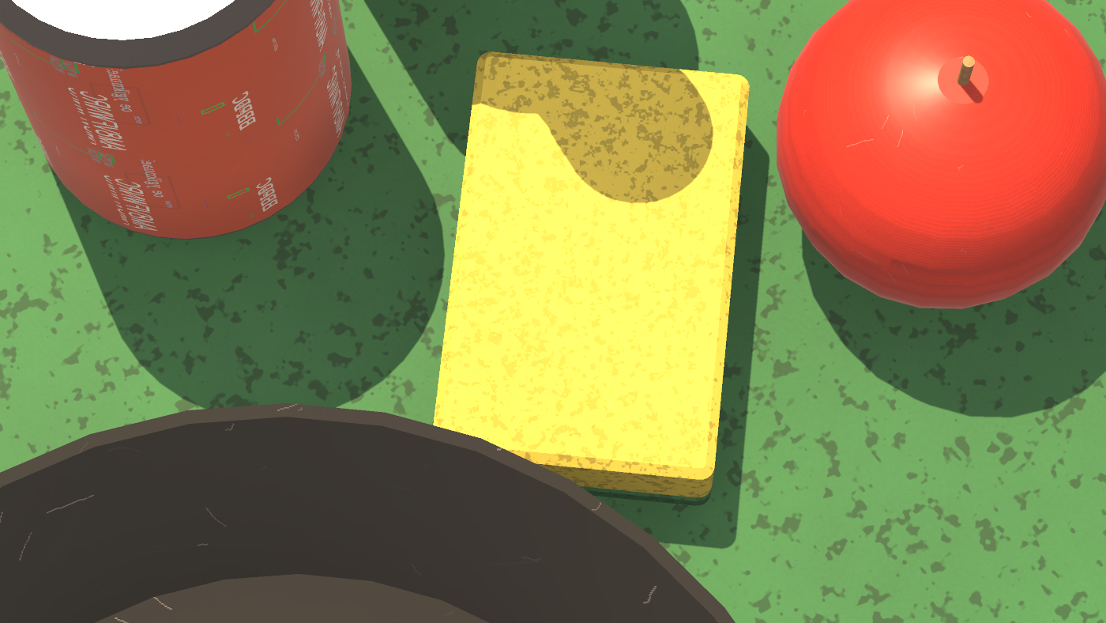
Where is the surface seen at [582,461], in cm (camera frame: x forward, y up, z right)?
(67.9, -3.2, 0.6)

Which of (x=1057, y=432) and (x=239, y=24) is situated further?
(x=1057, y=432)

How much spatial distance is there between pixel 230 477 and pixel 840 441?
5.41 inches

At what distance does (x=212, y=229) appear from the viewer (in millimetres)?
712

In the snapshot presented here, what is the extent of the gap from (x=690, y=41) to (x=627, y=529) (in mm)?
137

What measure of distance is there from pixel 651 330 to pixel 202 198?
10.3cm

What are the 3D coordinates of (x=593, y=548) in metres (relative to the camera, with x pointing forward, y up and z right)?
(0.660, -0.050, 0.009)

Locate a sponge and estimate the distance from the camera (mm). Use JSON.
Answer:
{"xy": [596, 270], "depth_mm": 691}

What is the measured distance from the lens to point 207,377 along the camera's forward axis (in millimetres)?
711

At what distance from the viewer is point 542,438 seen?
680 millimetres

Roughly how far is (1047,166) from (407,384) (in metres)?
0.153

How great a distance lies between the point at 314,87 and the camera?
68.1 centimetres

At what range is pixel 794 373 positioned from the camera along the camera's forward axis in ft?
2.330

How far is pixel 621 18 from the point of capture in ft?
2.420

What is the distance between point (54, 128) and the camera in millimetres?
672

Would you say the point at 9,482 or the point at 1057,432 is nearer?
the point at 9,482

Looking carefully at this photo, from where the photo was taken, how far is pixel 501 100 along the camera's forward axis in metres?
0.704

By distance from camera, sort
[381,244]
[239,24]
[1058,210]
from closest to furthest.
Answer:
[239,24], [1058,210], [381,244]
